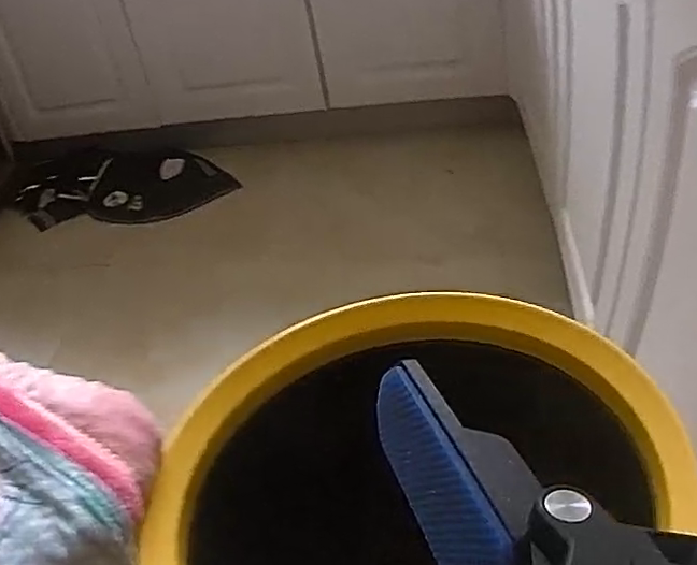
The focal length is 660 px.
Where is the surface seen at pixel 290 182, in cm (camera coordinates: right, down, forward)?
(-12.7, -22.4, 146.4)

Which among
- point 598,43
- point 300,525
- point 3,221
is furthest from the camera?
point 3,221

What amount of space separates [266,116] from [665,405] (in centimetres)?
132.9

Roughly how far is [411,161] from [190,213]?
0.505 m

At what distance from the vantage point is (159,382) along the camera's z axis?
3.508ft

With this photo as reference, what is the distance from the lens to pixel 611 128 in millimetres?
669

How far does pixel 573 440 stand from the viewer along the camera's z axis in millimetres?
369

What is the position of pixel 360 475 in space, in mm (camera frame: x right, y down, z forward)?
(13, 133, 446)

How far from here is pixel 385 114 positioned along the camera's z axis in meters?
1.488

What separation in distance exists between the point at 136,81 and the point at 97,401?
4.319ft

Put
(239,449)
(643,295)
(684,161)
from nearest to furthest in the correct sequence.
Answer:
(239,449), (684,161), (643,295)

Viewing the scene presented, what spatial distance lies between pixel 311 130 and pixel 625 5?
1050mm

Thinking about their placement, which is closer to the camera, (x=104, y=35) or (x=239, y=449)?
(x=239, y=449)

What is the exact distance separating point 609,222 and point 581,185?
15.1cm

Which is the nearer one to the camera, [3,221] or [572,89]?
[572,89]

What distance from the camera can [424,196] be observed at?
136.1 centimetres

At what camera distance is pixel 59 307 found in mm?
1224

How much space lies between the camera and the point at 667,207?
511mm

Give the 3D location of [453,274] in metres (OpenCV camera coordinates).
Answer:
(0.191, -0.011, 1.186)

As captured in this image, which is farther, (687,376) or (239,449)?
(687,376)

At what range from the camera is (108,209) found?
56.90 inches

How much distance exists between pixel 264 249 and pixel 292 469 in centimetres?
93.0

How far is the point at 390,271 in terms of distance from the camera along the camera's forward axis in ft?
3.986
